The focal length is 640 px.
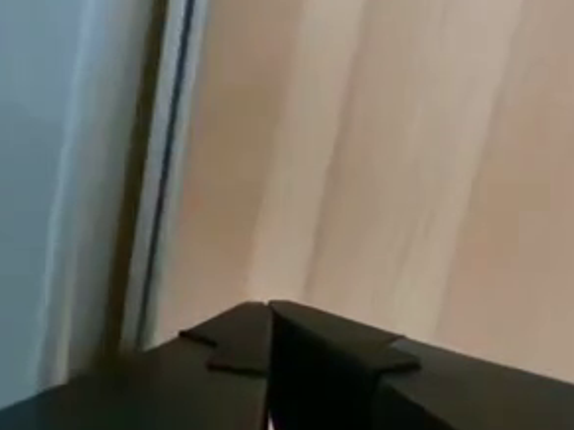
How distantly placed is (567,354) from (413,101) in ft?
0.213

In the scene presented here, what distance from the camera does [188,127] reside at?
0.448ft

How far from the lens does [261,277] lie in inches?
5.60

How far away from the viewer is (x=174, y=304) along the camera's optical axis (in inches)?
5.58

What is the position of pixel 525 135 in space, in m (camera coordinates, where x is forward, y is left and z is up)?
(0.139, -0.049, 0.016)

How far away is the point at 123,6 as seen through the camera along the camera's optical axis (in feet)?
0.425

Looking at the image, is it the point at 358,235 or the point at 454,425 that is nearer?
the point at 454,425

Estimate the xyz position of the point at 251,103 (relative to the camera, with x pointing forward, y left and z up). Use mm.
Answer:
(137, 8, 24)

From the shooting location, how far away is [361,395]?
0.232 feet

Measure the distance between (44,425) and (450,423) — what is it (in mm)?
32

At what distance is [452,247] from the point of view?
5.63 inches

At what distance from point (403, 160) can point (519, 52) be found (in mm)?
31

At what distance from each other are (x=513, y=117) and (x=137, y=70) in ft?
0.259

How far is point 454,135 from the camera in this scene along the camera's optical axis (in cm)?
13.9

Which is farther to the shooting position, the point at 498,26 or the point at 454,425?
the point at 498,26

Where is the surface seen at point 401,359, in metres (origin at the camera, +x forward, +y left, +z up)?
(0.075, -0.013, -0.017)

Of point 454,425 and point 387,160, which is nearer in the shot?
point 454,425

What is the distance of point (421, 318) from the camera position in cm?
14.5

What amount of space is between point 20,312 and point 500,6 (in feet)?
0.392

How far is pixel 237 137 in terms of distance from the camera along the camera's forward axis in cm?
13.8
